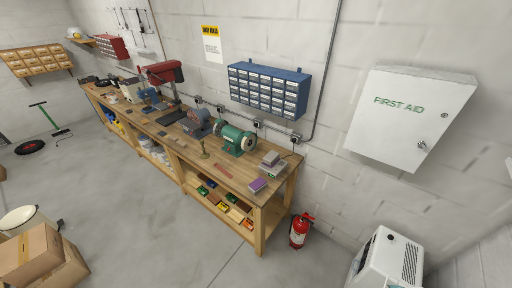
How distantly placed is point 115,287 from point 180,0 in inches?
97.70

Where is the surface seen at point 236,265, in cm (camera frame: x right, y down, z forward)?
(-17.9, 111.2, 169.9)

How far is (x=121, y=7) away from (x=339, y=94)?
2592 mm

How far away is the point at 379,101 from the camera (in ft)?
2.889

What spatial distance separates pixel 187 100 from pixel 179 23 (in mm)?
830

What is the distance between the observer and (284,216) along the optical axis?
2049 mm

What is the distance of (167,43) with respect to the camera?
76.80 inches

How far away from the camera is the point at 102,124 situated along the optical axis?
12.104 ft

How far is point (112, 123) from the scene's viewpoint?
3310mm

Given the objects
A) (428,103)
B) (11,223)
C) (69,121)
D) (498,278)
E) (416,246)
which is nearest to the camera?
(428,103)

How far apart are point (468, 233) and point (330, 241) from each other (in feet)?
3.375

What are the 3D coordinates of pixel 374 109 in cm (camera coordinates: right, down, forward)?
(58.2, -16.9, 91.1)

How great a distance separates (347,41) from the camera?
96.7 cm

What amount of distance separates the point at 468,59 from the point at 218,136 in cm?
149.6

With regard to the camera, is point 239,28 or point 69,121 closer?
point 239,28

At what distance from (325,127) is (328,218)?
3.144ft

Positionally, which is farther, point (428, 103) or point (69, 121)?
point (69, 121)

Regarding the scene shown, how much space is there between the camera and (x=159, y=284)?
1594mm

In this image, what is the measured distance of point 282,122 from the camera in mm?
1514

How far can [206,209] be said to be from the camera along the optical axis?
2.157 m

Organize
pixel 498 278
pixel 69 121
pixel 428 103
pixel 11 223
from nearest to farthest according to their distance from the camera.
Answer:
pixel 428 103, pixel 498 278, pixel 11 223, pixel 69 121

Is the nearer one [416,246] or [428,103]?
[428,103]

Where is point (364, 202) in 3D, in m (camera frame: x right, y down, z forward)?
(0.822, 0.443, 1.406)
